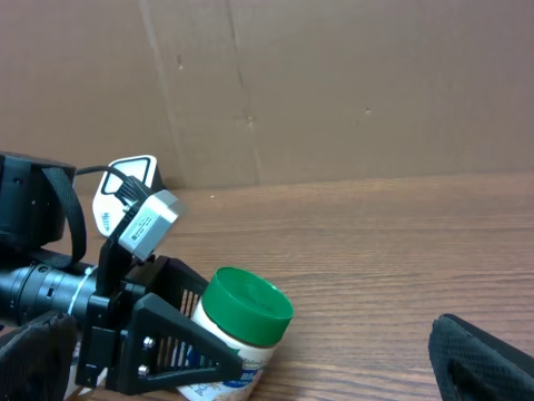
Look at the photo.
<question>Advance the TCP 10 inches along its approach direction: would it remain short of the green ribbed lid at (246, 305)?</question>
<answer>No</answer>
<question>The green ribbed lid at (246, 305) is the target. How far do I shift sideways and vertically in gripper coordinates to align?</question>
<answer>0.4 inches left / 3.6 inches down</answer>
